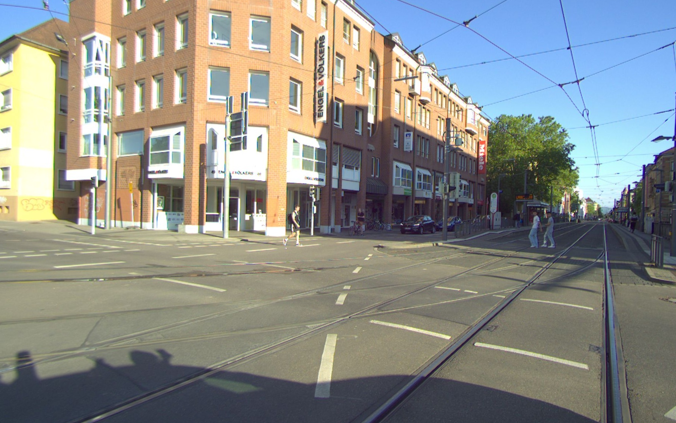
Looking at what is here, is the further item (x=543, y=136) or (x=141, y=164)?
(x=543, y=136)

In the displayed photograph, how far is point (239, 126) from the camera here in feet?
63.4

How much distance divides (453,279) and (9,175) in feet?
130

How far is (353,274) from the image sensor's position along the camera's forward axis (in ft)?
27.7

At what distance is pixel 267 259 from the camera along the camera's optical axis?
408 inches

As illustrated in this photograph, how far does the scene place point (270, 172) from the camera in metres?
23.0

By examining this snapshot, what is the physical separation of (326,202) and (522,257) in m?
16.8

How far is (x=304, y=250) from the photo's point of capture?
13.2 m

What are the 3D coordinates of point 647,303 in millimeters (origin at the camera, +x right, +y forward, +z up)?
(5347, 6385, -1516)

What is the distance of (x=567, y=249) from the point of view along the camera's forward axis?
15068 mm

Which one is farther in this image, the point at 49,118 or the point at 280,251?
the point at 49,118

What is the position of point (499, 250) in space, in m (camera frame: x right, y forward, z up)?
(6.30, 14.42, -1.45)

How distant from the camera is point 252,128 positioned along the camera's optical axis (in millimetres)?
22513

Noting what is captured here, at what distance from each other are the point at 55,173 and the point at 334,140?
26323mm

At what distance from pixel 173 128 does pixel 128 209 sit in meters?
7.08

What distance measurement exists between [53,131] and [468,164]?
51.8 m

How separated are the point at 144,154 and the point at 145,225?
456 cm

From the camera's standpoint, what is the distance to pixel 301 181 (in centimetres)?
2610

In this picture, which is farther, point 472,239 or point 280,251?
point 472,239

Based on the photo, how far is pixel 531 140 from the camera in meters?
68.3

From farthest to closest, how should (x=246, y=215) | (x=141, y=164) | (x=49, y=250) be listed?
(x=246, y=215)
(x=141, y=164)
(x=49, y=250)

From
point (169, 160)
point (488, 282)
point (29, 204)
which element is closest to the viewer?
point (488, 282)

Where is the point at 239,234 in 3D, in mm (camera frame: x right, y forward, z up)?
(-5477, 20501, -1234)
